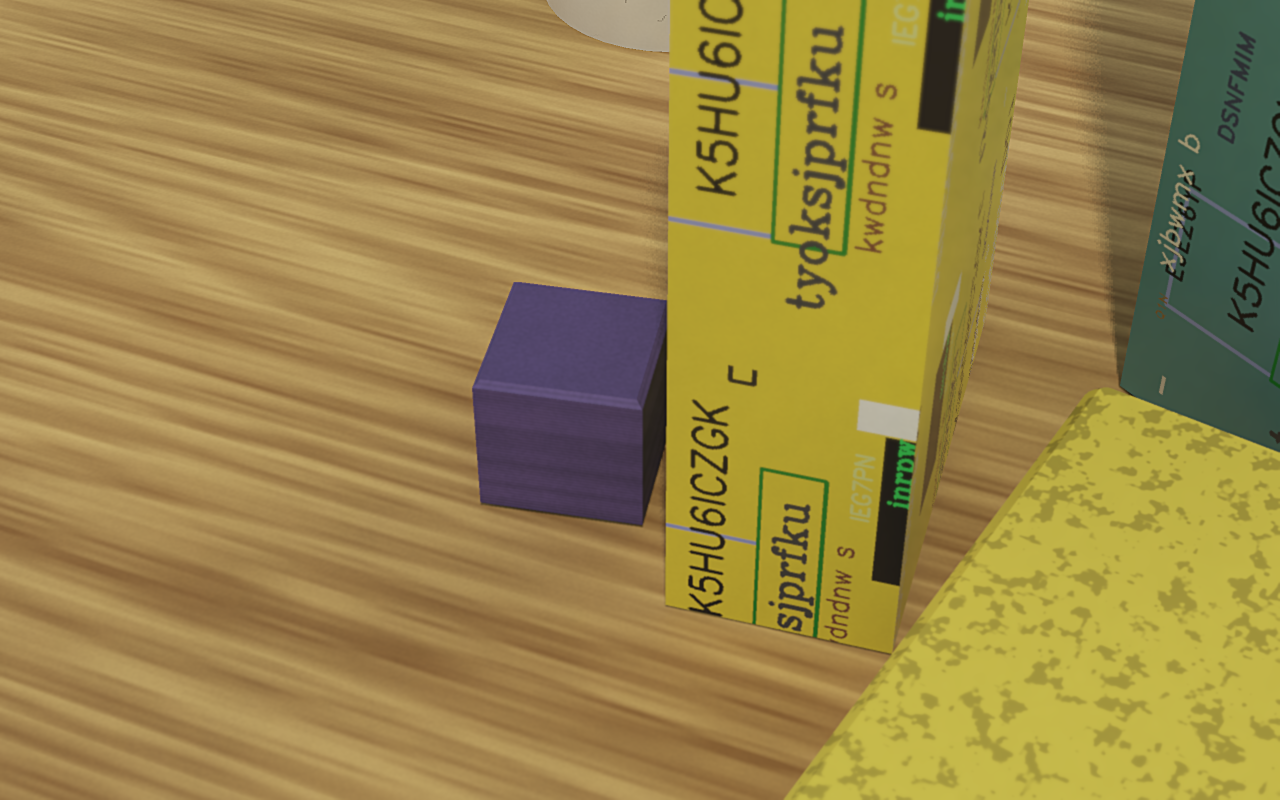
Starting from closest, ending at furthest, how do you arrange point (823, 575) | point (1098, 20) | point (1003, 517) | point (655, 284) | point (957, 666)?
point (957, 666) < point (1003, 517) < point (823, 575) < point (655, 284) < point (1098, 20)

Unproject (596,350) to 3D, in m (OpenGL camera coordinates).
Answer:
(-0.007, 0.008, -0.340)

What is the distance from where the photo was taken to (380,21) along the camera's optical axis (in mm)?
467

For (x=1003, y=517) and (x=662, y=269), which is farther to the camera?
(x=662, y=269)

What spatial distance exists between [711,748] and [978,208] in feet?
0.30

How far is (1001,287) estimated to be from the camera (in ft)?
1.30

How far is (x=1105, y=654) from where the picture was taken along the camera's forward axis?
11.01 inches

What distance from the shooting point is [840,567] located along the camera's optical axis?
31.8 cm

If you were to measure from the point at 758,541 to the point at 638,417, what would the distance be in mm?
29

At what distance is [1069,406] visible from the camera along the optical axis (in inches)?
14.60

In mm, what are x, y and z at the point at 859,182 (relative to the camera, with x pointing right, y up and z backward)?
(28, 28, -272)

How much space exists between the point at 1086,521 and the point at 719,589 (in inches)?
2.37

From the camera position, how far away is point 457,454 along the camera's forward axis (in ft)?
1.19

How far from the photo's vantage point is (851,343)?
0.950 ft

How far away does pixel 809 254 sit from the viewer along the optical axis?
11.09 inches

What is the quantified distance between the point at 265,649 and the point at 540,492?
0.05 metres
